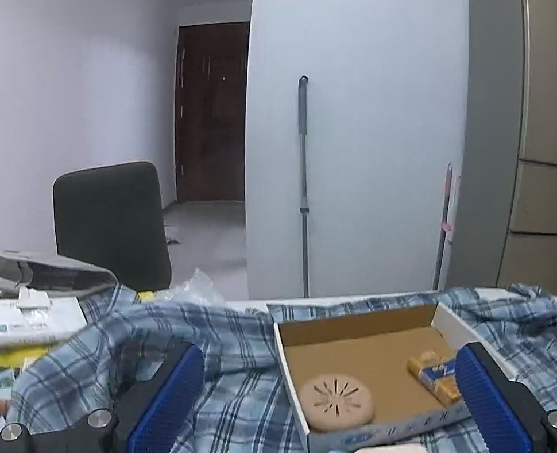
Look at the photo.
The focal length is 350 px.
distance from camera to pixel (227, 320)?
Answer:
42.9cm
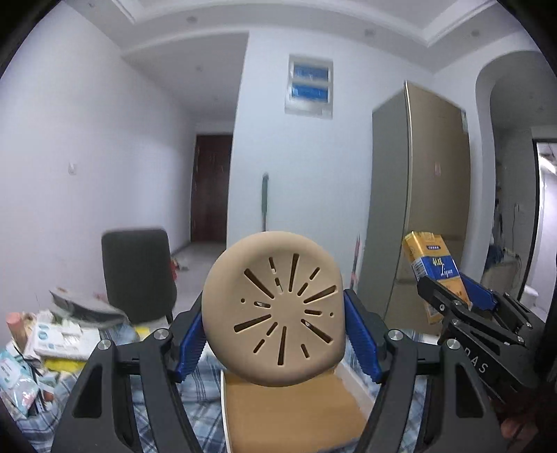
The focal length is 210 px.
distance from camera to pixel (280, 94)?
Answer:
122.0cm
